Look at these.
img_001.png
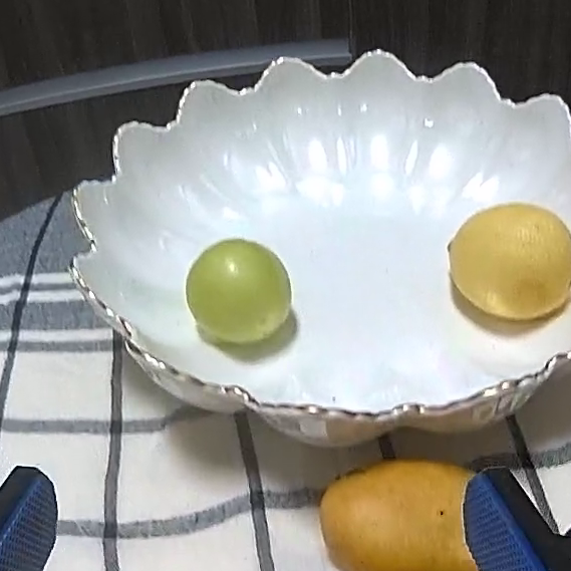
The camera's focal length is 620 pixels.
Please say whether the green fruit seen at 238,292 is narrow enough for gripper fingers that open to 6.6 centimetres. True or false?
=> true
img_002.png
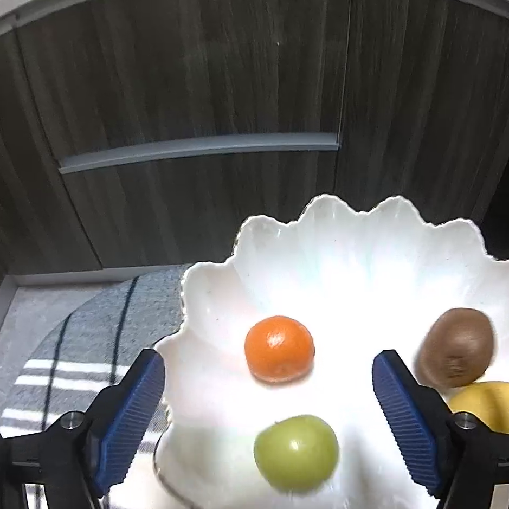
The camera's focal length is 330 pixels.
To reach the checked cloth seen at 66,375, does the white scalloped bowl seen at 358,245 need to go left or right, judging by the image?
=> left
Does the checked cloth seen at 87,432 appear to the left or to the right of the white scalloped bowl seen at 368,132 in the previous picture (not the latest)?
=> left
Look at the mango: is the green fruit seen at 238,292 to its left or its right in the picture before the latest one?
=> left
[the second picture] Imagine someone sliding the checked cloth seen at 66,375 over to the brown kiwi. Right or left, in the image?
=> right
